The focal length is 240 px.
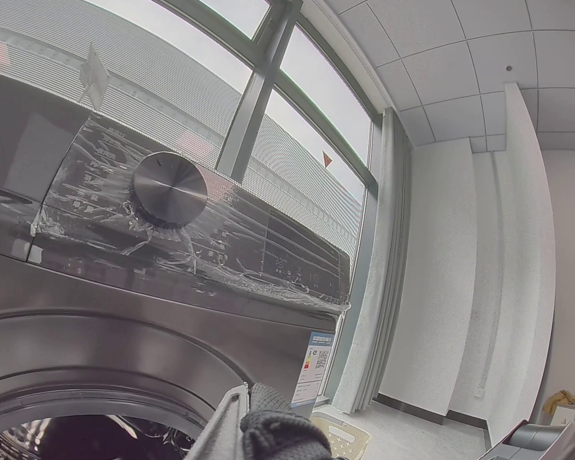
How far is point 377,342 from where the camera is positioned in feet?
5.73

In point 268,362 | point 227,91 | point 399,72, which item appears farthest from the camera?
point 399,72

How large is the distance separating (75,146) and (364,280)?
6.702 ft

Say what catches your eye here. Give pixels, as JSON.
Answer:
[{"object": "dark cloth", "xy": [279, 449]}]

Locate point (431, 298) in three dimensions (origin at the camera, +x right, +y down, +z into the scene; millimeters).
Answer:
(1399, 606, 2072)

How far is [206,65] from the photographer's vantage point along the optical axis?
1.10m

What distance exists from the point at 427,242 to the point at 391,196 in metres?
0.69

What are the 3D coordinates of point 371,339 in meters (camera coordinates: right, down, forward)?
(0.660, 0.802, 1.648)

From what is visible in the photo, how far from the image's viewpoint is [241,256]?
21.2 cm

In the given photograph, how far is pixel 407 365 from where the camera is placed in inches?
76.41

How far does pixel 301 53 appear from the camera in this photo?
1583 mm

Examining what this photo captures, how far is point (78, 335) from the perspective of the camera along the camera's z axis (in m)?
0.12

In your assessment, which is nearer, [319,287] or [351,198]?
[319,287]

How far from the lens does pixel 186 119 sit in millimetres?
1007

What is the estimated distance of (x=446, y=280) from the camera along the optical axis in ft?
6.71

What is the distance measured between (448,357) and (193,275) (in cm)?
247.5

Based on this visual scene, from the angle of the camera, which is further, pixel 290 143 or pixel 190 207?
pixel 290 143

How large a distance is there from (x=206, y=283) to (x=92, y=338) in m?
0.10
